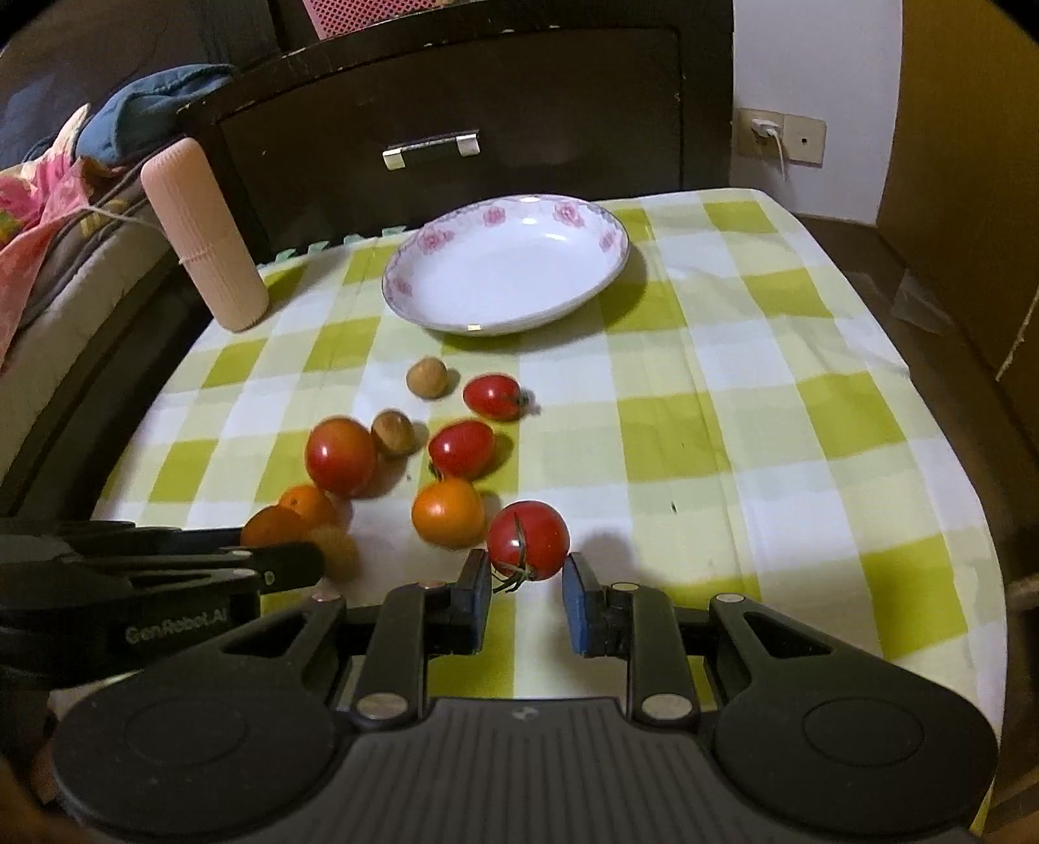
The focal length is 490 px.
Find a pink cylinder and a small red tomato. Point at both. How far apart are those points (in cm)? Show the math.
Pink cylinder: pixel (182, 189), depth ≈ 26.4 cm
Small red tomato: pixel (463, 446), depth ≈ 24.4 cm
Offset in the image plane ≈ 30.9 cm
Depth offset = 26.4 - 24.4 = 2.0 cm
Straight-line distance = √(offset in the image plane² + depth offset²) = √(30.9² + 2.0²) = 31.0 cm
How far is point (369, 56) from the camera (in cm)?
30.1
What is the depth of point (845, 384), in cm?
24.4
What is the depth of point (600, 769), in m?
0.04
